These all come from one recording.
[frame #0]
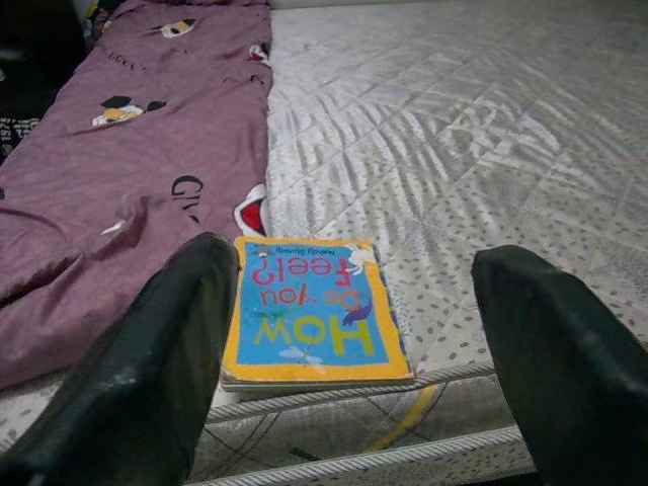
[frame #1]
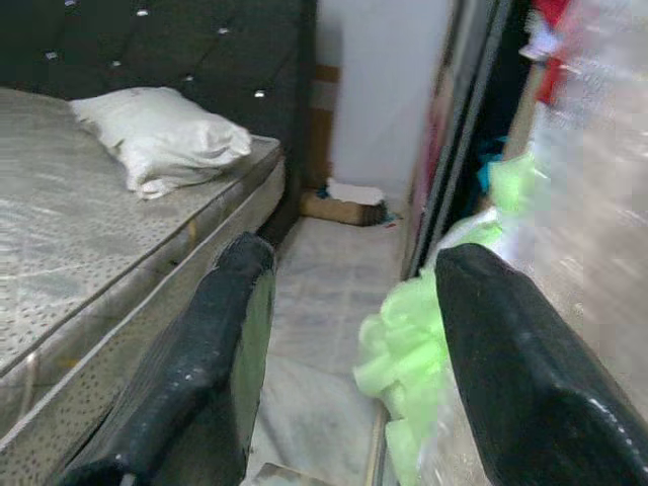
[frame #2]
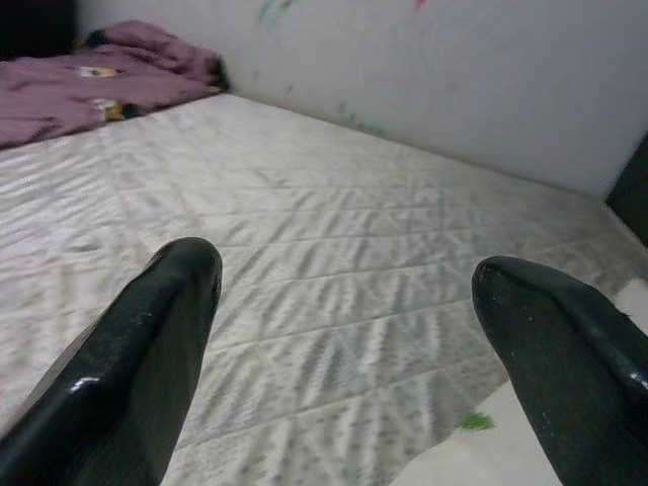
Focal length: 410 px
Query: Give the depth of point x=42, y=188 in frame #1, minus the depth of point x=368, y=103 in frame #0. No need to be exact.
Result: 174 mm
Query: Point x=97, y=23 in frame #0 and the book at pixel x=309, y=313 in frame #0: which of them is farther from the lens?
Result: point x=97, y=23 in frame #0
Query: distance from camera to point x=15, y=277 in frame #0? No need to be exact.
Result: about 375 mm
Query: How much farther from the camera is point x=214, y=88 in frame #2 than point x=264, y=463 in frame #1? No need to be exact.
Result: 443 mm
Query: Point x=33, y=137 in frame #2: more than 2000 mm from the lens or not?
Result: no
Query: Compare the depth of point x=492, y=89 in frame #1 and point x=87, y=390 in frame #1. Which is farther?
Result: point x=492, y=89 in frame #1
